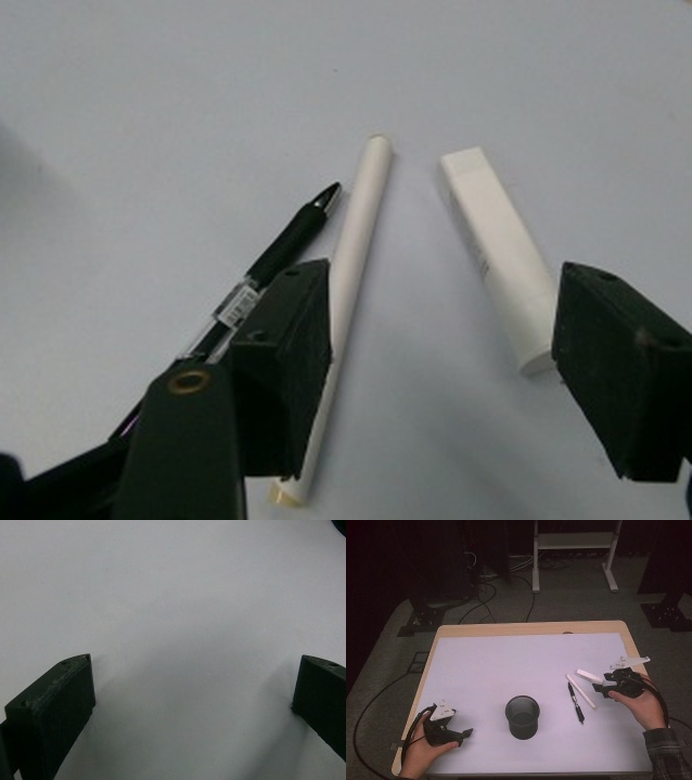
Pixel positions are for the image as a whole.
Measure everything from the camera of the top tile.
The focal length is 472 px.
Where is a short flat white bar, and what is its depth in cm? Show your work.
Pixel: (492, 248)
Edge pixels: (481, 269), (534, 247)
Apparent span = √((534 − 481)² + (269 − 247)²) = 57 px
Actual span ≈ 2.0 cm
Depth = focal length × actual span / apparent span = 472 × 2.0 / 57 = 16.6 cm
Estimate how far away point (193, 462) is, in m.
0.054
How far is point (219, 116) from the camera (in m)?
0.226
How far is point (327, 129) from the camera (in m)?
0.223
